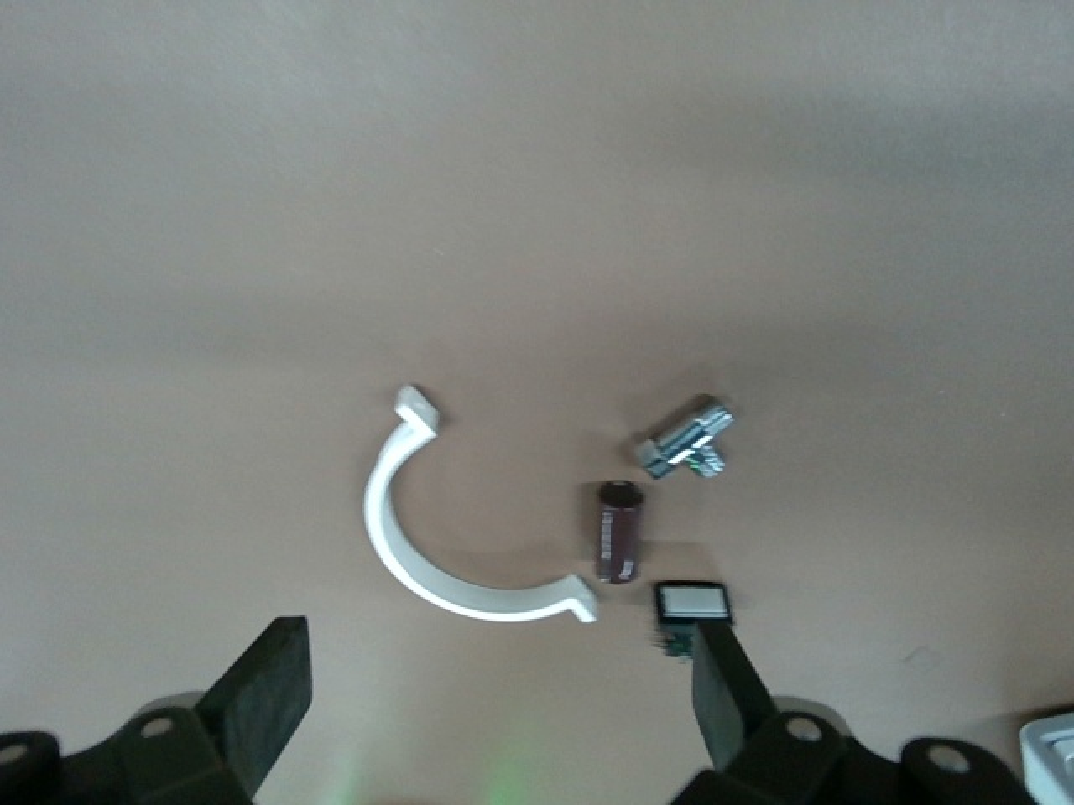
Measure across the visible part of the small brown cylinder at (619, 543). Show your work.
Physical size ≈ 6.8 cm
Edge pixels: (618, 584), (621, 482)
Apparent size = √((621 - 618)² + (584 - 482)²) = 102 px
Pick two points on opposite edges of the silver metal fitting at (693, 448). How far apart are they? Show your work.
Physical size ≈ 5.7 cm
Edge pixels: (654, 477), (733, 420)
Apparent size = √((733 - 654)² + (477 - 420)²) = 97 px
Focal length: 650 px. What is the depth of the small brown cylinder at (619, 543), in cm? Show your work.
Distance = focal length · physical size / apparent size = 650 · 6.8 / 102 = 43.3 cm
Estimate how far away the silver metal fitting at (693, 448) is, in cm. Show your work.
Distance = focal length · physical size / apparent size = 650 · 5.7 / 97 = 38.2 cm
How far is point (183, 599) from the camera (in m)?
0.478
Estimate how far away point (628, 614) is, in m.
0.468
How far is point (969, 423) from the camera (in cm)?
38.8
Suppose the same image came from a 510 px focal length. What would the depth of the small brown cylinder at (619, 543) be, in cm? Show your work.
Distance = focal length · physical size / apparent size = 510 · 6.8 / 102 = 34.0 cm
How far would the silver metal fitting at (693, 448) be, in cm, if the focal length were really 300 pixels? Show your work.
Distance = focal length · physical size / apparent size = 300 · 5.7 / 97 = 17.6 cm
